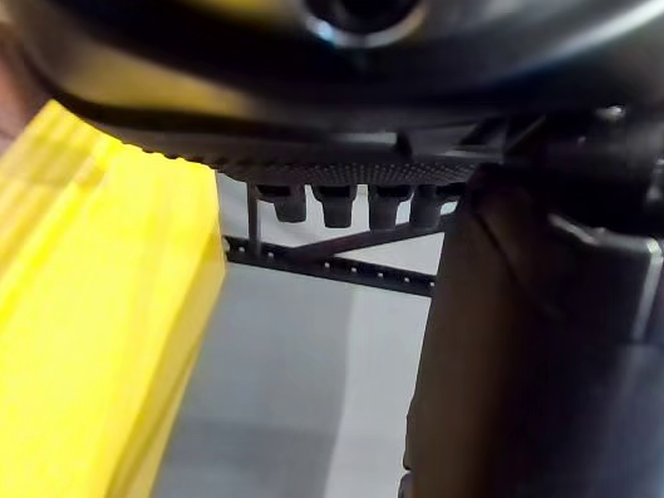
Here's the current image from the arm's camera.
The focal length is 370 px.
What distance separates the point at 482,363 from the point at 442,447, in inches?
0.8 inches

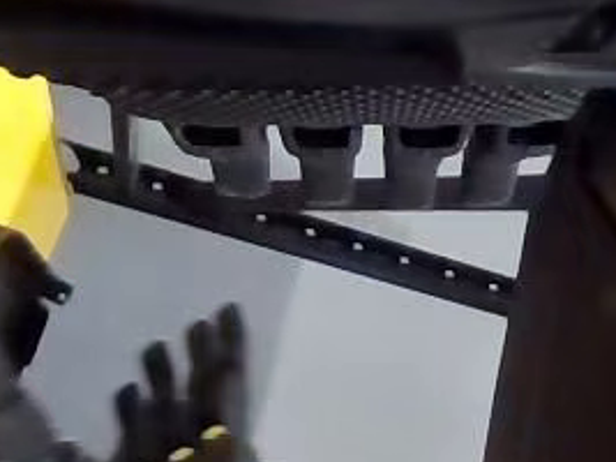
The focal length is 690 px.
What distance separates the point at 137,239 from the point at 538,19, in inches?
27.4 inches

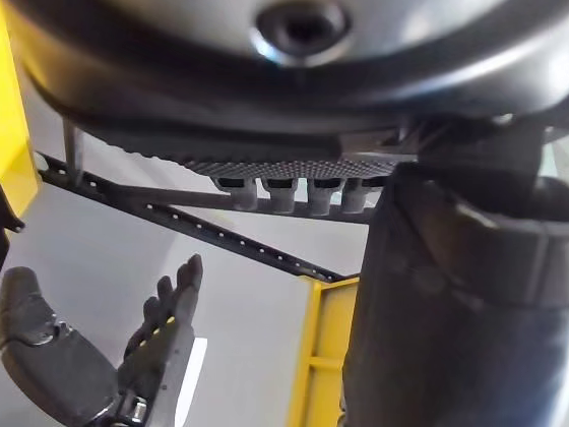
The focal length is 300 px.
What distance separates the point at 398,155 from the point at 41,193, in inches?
28.6 inches

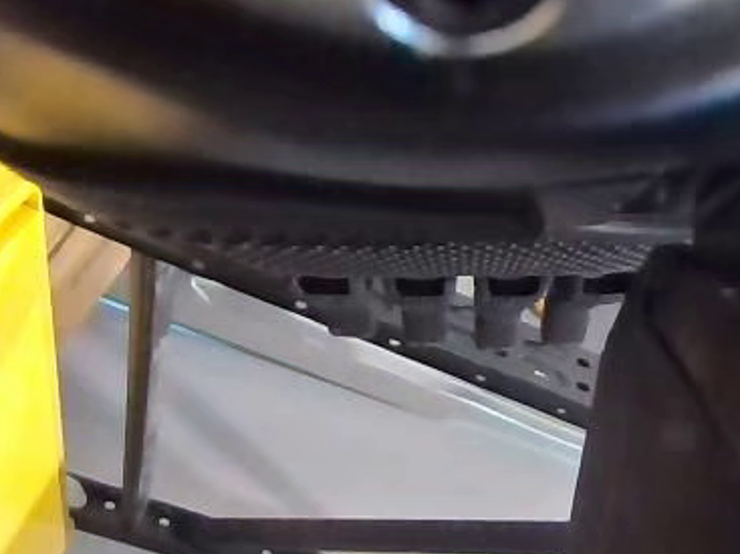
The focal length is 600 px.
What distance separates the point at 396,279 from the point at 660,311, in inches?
1.5 inches

